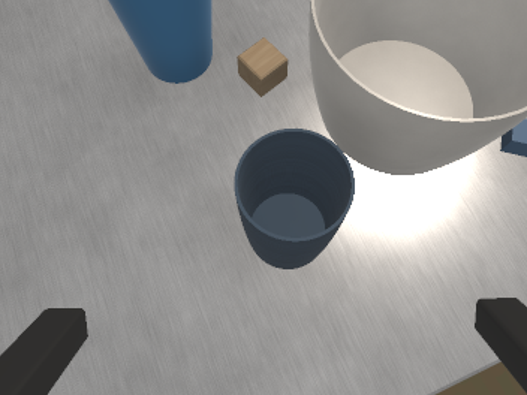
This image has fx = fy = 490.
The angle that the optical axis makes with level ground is 71°.
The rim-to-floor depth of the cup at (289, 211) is 7.8 centimetres.
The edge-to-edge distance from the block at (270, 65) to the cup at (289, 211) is 6.7 centimetres.
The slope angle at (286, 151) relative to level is 89°.
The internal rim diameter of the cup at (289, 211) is 5.1 centimetres.
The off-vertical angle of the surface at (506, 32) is 9°.
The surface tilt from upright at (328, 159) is 1°.
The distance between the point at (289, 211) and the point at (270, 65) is 9.4 centimetres.
